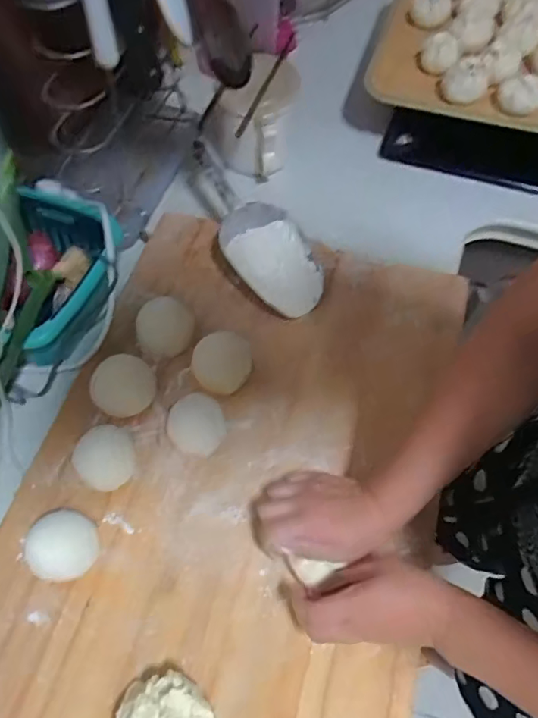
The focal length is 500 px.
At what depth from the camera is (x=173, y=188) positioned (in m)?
0.771

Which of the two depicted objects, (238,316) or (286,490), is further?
(238,316)

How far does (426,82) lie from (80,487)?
29.45 inches

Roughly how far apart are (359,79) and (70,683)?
92.0 cm

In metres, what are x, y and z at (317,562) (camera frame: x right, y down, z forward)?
(0.041, 0.186, 0.418)

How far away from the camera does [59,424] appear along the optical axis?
51.7 cm

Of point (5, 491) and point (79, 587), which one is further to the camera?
point (5, 491)

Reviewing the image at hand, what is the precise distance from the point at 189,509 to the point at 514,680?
30.2 cm

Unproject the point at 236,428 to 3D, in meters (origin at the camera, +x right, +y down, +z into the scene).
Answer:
(-0.037, 0.083, 0.521)

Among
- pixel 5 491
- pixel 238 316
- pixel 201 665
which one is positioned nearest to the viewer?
pixel 201 665

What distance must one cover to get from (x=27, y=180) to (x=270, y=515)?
0.547m

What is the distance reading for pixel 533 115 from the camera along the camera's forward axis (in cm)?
78.1

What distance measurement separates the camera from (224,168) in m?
0.789

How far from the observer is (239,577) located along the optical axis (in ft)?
1.431

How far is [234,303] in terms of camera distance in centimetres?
62.4

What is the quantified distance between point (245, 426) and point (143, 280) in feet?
0.776

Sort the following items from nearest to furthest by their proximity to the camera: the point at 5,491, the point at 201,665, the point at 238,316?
1. the point at 201,665
2. the point at 5,491
3. the point at 238,316

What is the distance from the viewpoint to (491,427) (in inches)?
15.14

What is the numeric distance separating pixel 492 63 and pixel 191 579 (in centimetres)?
79.4

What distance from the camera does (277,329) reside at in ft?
1.947

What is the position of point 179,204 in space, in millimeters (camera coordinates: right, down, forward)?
(-133, -204, 768)

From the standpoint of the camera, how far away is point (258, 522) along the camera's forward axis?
442mm
